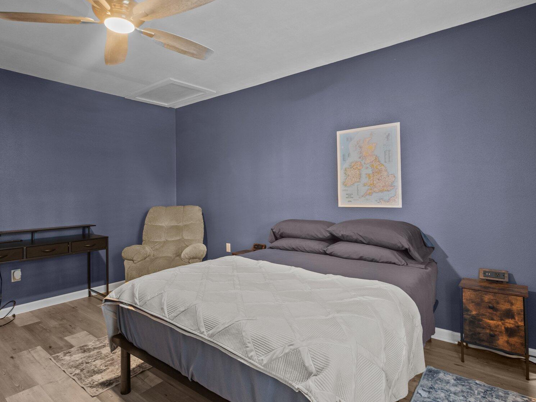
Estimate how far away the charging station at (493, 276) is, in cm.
214.7
